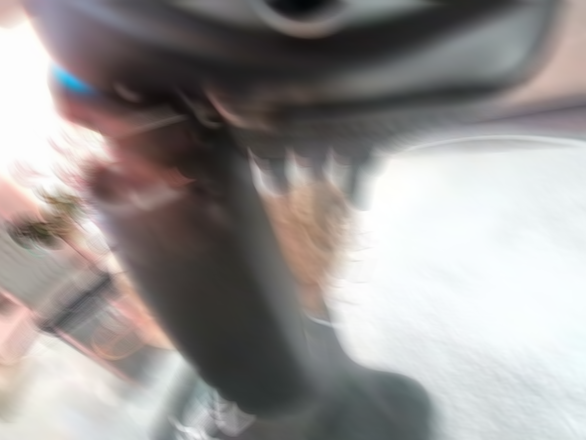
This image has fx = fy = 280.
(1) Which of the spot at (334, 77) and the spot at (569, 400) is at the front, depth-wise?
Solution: spot at (334, 77)
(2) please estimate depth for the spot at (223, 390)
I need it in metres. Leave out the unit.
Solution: 0.084
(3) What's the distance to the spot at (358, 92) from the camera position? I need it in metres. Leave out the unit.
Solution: 0.050
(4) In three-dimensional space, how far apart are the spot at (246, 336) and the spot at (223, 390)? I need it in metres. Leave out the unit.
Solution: 0.025
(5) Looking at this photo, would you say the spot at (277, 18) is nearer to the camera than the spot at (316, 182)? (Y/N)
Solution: Y
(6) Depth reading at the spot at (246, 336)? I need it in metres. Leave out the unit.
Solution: 0.074
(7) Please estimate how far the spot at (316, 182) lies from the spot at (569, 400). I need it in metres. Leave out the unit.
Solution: 0.421
